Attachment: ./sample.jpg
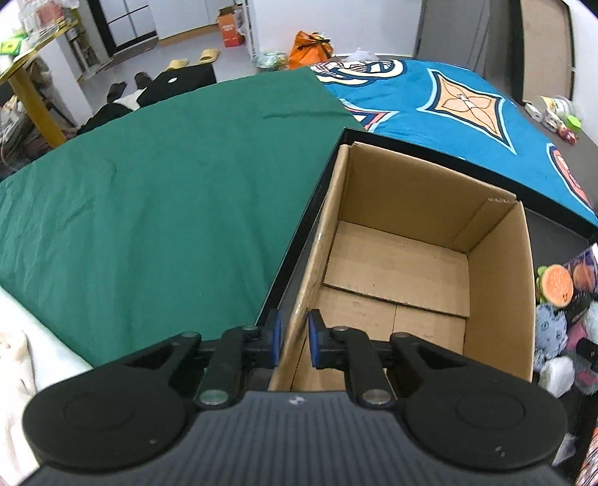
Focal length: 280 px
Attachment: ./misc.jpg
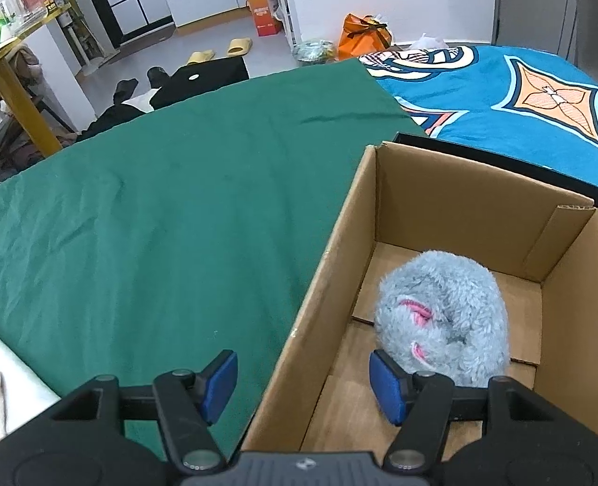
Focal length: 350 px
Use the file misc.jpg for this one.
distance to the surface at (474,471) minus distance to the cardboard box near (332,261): -4 in
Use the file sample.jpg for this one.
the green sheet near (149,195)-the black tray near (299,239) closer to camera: the black tray
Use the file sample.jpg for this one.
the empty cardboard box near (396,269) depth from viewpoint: 9 in
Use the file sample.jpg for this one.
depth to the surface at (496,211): 7 in
